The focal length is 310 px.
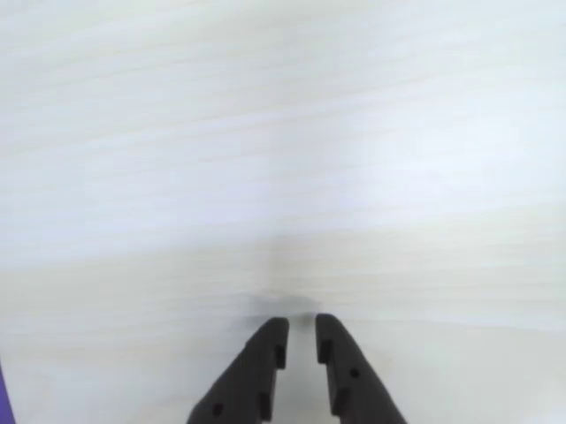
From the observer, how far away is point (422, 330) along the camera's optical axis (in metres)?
0.118

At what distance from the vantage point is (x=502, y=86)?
112 mm

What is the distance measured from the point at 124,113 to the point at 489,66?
144mm

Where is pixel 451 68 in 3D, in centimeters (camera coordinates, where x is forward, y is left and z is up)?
(11.4, -7.2, 6.1)

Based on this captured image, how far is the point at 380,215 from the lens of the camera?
119 mm

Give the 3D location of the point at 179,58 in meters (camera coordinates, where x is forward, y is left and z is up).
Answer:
(0.128, 0.033, 0.072)

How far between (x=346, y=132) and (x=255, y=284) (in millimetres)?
70

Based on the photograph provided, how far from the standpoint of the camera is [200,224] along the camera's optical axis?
12.7 centimetres

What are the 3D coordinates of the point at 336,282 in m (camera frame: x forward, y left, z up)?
(0.122, -0.031, -0.020)

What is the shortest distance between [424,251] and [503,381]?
0.187 ft

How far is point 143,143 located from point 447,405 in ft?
0.526

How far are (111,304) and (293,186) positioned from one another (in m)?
0.093

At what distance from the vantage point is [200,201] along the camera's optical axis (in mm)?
127

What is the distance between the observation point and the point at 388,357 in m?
0.120

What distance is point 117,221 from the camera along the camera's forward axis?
0.133 meters

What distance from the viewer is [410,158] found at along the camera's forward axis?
11.7 centimetres

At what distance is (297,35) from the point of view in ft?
0.397
